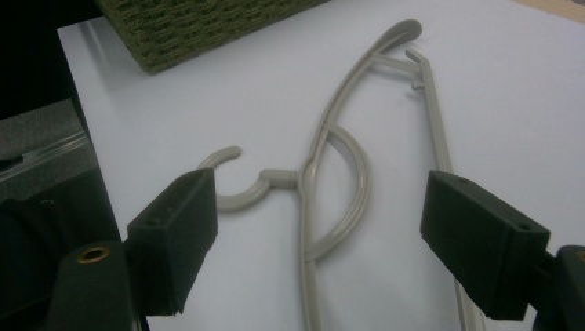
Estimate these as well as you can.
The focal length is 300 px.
From the viewpoint of this photo, the point at [577, 174] is 0.213 m away.
The depth of the point at [443, 138] is 0.236 m.
Checking the point at [148, 259] against the point at [293, 59], the farther from the camera turns out to be the point at [293, 59].
Relative to the camera, the point at [64, 142] sits at a depth of 1.184 m.
Depth comparison of the point at [253, 80] and the point at [387, 109]: the farther is the point at [253, 80].
Taking depth into account, the point at [387, 109] and the point at [577, 174] are 0.143 m apart.
